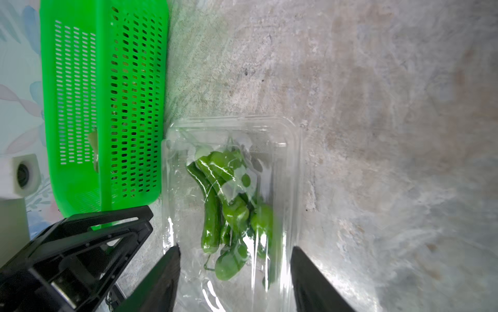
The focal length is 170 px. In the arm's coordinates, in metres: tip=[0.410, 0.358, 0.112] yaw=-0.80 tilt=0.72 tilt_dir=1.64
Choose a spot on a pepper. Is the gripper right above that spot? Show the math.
Pepper: at (210, 238)
Where the gripper would land: (292, 209)
Error right in the picture ~ -0.066 m
Error up in the picture ~ -0.028 m
Picture right, in the arm's axes = (cos(yaw), sin(yaw)) = (cos(-0.80), sin(-0.80)) = (0.697, -0.717)
Picture up, in the arm's axes = (-sin(yaw), cos(yaw)) = (0.717, 0.697)
Move = error right * picture right + error up * picture up = -0.066 * (0.697, -0.717) + (-0.028) * (0.717, 0.697) = (-0.066, 0.028) m
Target = tip + move = (0.410, 0.358) + (-0.066, 0.028) = (0.344, 0.386) m
Distance to move = sqrt((-0.066)**2 + 0.028**2) = 0.072 m
Lined up (within 0.02 m)? 0.072 >= 0.02, so no
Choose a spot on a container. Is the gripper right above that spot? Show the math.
Container: at (246, 294)
Where the gripper would land: (292, 209)
Error right in the picture ~ -0.052 m
Error up in the picture ~ -0.105 m
Picture right, in the arm's axes = (cos(yaw), sin(yaw)) = (cos(-0.80), sin(-0.80)) = (0.697, -0.717)
Picture up, in the arm's axes = (-sin(yaw), cos(yaw)) = (0.717, 0.697)
Move = error right * picture right + error up * picture up = -0.052 * (0.697, -0.717) + (-0.105) * (0.717, 0.697) = (-0.112, -0.036) m
Target = tip + move = (0.410, 0.358) + (-0.112, -0.036) = (0.298, 0.322) m
Distance to move = sqrt((-0.112)**2 + (-0.036)**2) = 0.118 m
Lined up (within 0.02 m)? 0.118 >= 0.02, so no
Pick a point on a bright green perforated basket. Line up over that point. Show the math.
Bright green perforated basket: at (104, 38)
Where the gripper would land: (292, 209)
Error right in the picture ~ -0.172 m
Error up in the picture ~ 0.163 m
Picture right, in the arm's axes = (cos(yaw), sin(yaw)) = (cos(-0.80), sin(-0.80)) = (0.697, -0.717)
Picture up, in the arm's axes = (-sin(yaw), cos(yaw)) = (0.717, 0.697)
Move = error right * picture right + error up * picture up = -0.172 * (0.697, -0.717) + 0.163 * (0.717, 0.697) = (-0.003, 0.237) m
Target = tip + move = (0.410, 0.358) + (-0.003, 0.237) = (0.407, 0.595) m
Distance to move = sqrt((-0.003)**2 + 0.237**2) = 0.237 m
Lined up already (within 0.02 m)? 0.237 >= 0.02, so no
